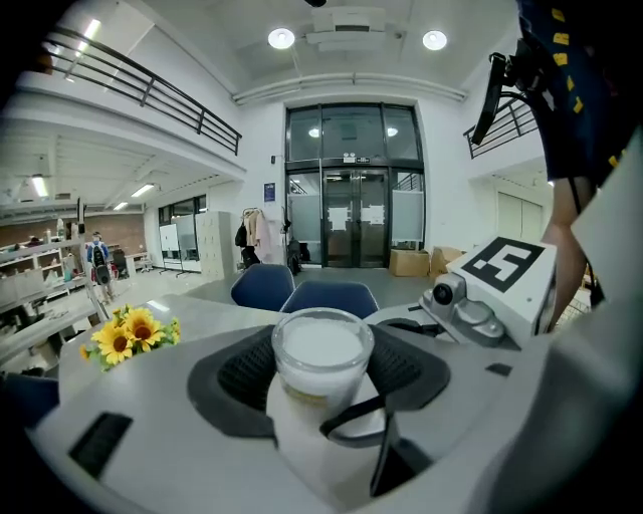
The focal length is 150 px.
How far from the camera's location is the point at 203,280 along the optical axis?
11.525ft

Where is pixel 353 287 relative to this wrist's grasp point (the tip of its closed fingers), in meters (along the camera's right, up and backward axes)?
(0.120, -0.086, -0.485)

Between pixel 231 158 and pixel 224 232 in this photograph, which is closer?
pixel 231 158

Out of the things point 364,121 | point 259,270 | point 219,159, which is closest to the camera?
point 259,270

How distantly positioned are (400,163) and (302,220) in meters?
2.86

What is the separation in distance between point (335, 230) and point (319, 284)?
3.25 metres

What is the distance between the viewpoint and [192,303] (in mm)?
560

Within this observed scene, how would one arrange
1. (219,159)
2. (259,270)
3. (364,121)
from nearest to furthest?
(259,270) < (219,159) < (364,121)

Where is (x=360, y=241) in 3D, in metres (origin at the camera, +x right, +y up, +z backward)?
(0.975, 0.292, -3.739)

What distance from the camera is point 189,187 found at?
373.1 cm

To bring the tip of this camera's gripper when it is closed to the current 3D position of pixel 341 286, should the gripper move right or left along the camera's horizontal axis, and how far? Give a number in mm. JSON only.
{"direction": "right", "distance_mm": 72}

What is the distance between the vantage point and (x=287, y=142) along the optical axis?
11.543ft

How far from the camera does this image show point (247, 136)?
3260 millimetres

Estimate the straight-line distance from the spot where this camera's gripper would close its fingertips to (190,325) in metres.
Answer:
0.60

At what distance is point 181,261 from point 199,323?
599.5cm

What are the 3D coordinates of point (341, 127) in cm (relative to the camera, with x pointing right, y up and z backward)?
(52.1, 331.5, -333.2)

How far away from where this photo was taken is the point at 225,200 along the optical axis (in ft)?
11.94

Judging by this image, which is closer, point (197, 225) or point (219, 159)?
point (219, 159)

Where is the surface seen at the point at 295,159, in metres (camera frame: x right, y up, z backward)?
(-0.673, 2.489, -3.616)

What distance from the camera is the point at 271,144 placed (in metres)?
3.25

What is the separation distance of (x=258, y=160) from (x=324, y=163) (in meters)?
1.67

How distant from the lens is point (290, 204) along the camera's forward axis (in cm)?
377.8

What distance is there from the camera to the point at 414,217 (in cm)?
346.3

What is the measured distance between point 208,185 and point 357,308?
5.15 meters

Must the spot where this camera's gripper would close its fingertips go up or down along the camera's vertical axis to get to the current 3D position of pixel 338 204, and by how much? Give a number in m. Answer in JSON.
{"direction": "up", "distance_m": 1.265}

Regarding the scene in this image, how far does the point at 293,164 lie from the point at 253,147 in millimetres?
1202

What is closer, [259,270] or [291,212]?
[259,270]
